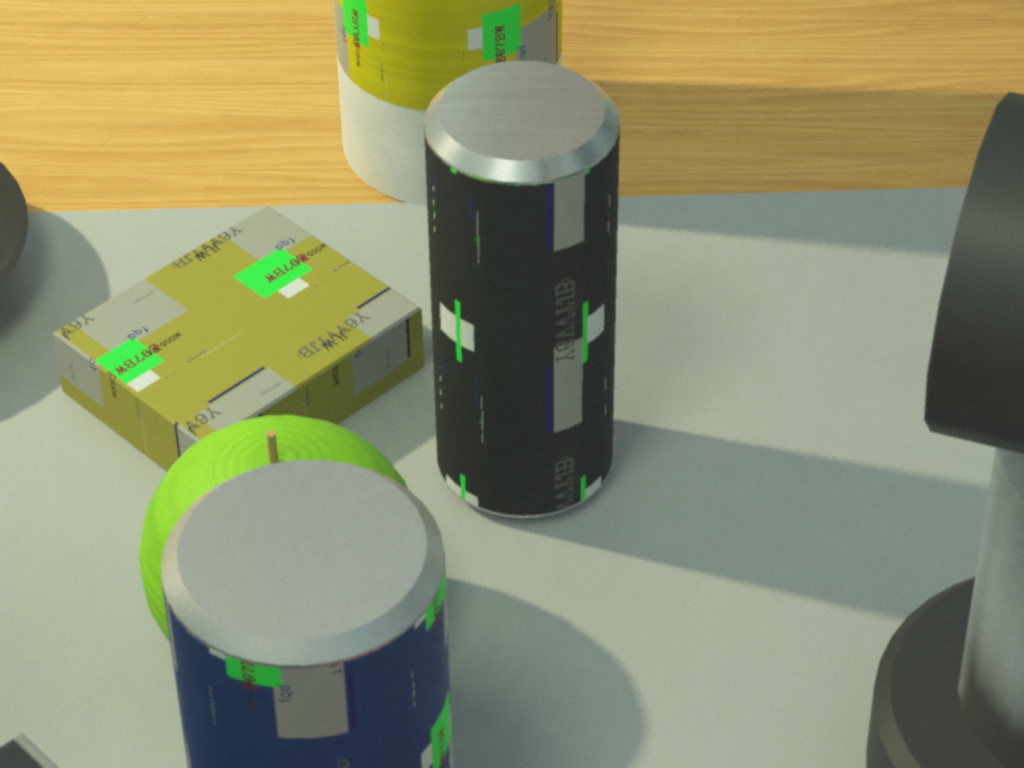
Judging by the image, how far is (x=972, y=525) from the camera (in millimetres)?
804

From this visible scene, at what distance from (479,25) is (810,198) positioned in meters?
0.132

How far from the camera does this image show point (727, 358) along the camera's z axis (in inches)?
33.81

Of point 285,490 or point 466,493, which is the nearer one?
point 285,490

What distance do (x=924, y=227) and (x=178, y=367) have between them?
257 millimetres

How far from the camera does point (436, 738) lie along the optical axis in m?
0.656

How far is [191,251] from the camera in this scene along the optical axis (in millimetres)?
860

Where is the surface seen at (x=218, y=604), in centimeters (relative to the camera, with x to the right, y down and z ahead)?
(-6.7, 5.0, 61.7)

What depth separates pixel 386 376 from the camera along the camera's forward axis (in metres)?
0.844

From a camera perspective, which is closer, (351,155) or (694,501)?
(694,501)

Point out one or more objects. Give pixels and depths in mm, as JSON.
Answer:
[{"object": "can", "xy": [523, 285], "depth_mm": 741}]

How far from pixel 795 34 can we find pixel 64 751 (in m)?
0.404

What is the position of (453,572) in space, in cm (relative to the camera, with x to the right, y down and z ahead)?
(-1.7, 5.5, 79.2)

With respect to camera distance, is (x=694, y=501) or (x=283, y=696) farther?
(x=694, y=501)

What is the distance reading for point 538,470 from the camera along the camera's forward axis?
78.9cm

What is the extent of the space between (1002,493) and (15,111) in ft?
1.458

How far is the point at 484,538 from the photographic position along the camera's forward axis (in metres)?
0.802

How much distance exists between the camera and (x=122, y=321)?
83.5 cm
